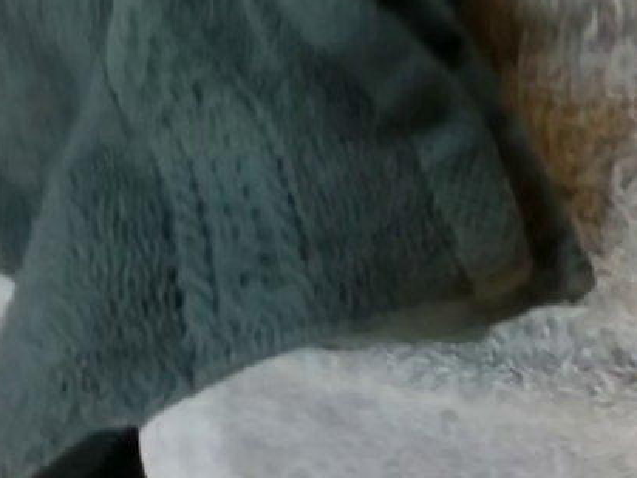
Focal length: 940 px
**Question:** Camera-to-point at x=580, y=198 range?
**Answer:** 19.3 centimeters.

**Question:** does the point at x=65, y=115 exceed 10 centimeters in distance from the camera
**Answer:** Yes.

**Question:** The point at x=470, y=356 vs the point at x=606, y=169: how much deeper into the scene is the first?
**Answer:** 3.0 centimeters.

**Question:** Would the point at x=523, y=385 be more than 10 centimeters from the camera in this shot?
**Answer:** Yes.

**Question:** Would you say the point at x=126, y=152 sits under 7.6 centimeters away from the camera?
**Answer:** No.

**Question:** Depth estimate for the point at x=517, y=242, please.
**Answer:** 18.3 centimeters.

